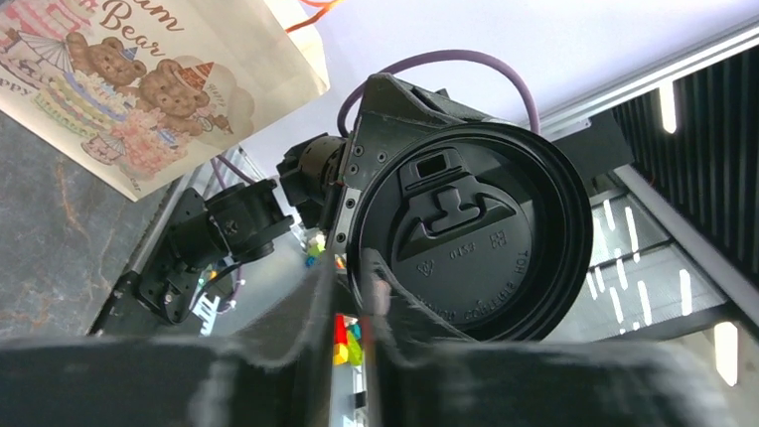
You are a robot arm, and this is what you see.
How far must the arm move sideways so the gripper is aligned with the upright lid @ [481, 241]? Roughly is fine. About 0.05m right.
